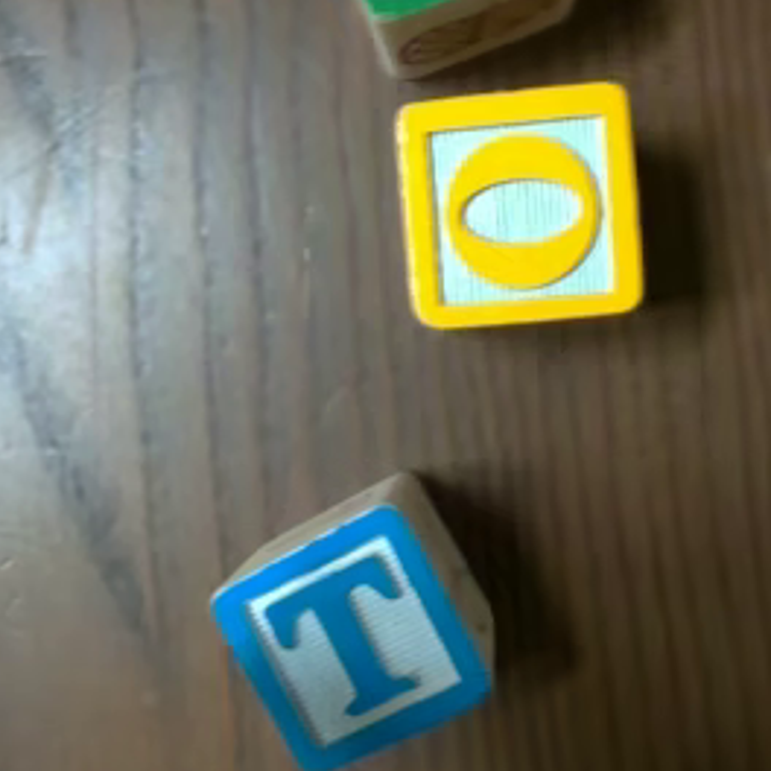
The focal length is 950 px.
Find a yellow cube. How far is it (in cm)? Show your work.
Location: (521, 202)
Opposite edges: (406, 217), (639, 196)
Size in the image = √((639 - 406)² + (217 - 196)²) = 234 px
Actual size ≈ 3.0 cm
Depth = focal length × actual size / size in the image = 950 × 3.0 / 234 = 12.2 cm
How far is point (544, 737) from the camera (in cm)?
15.8
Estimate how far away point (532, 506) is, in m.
0.15
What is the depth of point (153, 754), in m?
0.17
